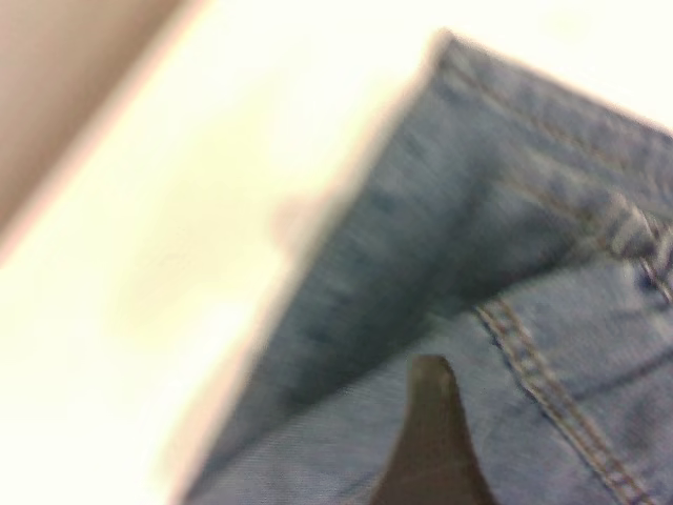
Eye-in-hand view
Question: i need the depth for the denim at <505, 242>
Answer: Close to 28.3 centimeters.

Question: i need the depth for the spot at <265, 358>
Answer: Close to 29.1 centimeters.

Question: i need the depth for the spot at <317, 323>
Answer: Close to 29.0 centimeters.

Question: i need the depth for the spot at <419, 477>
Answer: Close to 8.5 centimeters.

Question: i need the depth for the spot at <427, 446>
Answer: Close to 9.3 centimeters.

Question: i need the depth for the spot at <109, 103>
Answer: Close to 30.3 centimeters.

